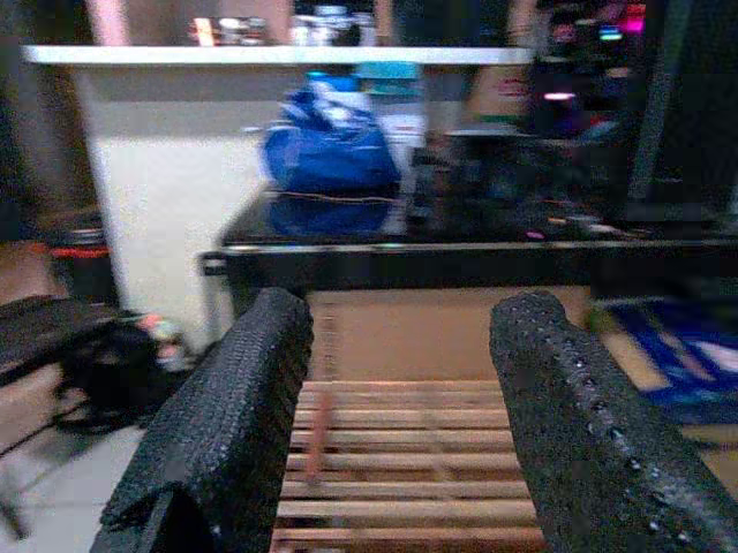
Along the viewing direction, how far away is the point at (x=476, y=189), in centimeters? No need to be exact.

92 cm

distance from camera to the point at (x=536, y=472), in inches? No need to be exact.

3 in

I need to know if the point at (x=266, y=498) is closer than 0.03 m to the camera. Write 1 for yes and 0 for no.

0

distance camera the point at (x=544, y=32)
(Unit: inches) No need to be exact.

36 in

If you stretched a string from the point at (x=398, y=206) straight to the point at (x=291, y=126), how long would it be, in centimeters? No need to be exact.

33 cm

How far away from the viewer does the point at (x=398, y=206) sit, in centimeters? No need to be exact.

90 cm

